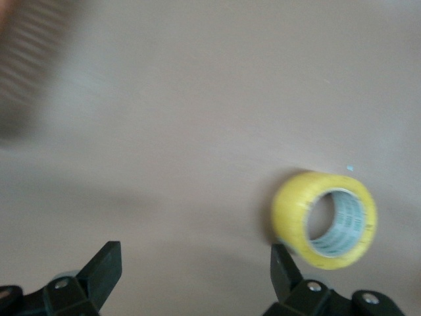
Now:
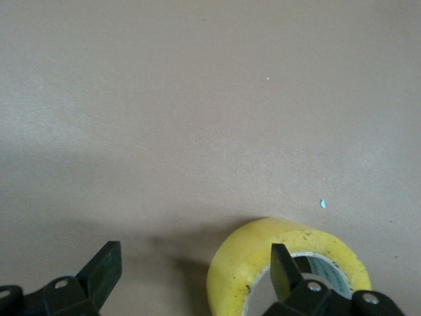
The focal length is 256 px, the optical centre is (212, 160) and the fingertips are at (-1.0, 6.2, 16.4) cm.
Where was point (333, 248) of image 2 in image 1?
[358, 188]
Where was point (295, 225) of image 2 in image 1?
[334, 174]
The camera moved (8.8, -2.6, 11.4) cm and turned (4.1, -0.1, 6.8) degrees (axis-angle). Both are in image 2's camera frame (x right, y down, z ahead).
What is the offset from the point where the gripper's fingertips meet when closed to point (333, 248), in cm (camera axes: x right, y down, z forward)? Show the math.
In image 1: (358, 188)
Lens distortion: small
With the camera's turn undone = (358, 188) rotated by (-4.1, 0.1, -6.8) degrees = (363, 189)
Parallax in y = 189 - 248 = -59 px
Pixels from centre = 189 - 160 = 29 px
Depth = (focal length × move down - pixels from centre × move ahead) / parallax = (256 × (-2.6) - 29 × 11.4) / (-59) = (-665.6 - 330.6) / (-59) = -996.2 / (-59) = 16.9 cm
Right of the camera = (x - centre x) × depth / focal length = (333 - 212) × 16.9 / 256 = 8.0 cm
Down from the camera = (y - centre y) × depth / focal length = (248 - 160) × 16.9 / 256 = 5.8 cm
From the fingertips = (right, down, depth) - fingertips = (8.0, 5.8, 16.9) - (-1.0, 6.2, 16.4) = (9.0, -0.4, 0.5) cm
Between the fingers? no
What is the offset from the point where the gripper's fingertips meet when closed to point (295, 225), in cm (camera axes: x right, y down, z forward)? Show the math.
In image 1: (334, 174)
Lens distortion: small
With the camera's turn undone = (334, 174) rotated by (-4.1, 0.1, -6.8) degrees = (337, 178)
Parallax in y = 178 - 225 = -47 px
Pixels from centre = 178 - 160 = 18 px
Depth = (focal length × move down - pixels from centre × move ahead) / parallax = (256 × (-2.6) - 18 × 11.4) / (-47) = (-665.6 - 205.2) / (-47) = -870.8 / (-47) = 18.5 cm
Right of the camera = (x - centre x) × depth / focal length = (295 - 212) × 18.5 / 256 = 6.0 cm
Down from the camera = (y - centre y) × depth / focal length = (225 - 160) × 18.5 / 256 = 4.7 cm
From the fingertips = (right, down, depth) - fingertips = (6.0, 4.7, 18.5) - (-1.0, 6.2, 16.4) = (7.0, -1.5, 2.1) cm
Between the fingers? no
